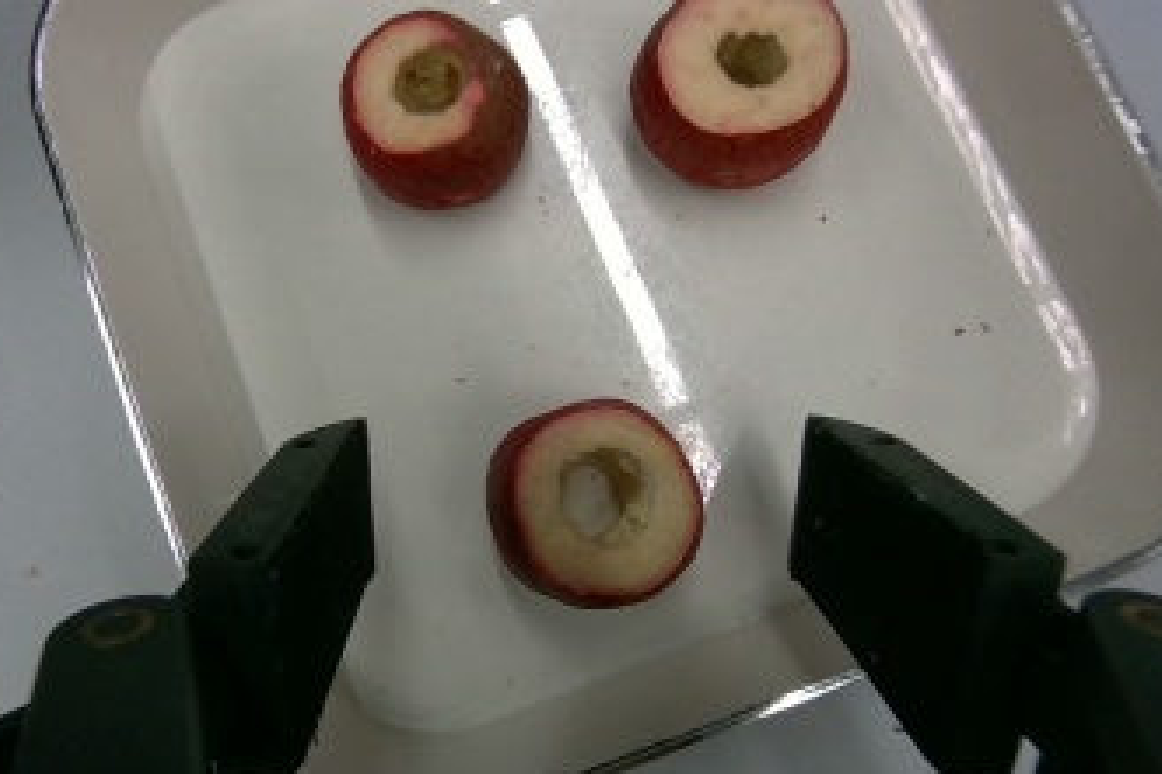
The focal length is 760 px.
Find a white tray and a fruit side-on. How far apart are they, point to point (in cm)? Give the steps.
White tray: pixel (950, 292), depth ≈ 12.2 cm
Fruit side-on: pixel (740, 61), depth ≈ 11.2 cm
Offset in the image plane ≈ 4.9 cm
Depth offset = 12.2 − 11.2 = 1.0 cm
Straight-line distance = √(offset in the image plane² + depth offset²) = √(4.9² + 1.0²) = 5.0 cm
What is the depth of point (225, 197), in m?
0.133
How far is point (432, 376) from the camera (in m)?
0.127
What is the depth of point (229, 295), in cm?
13.1
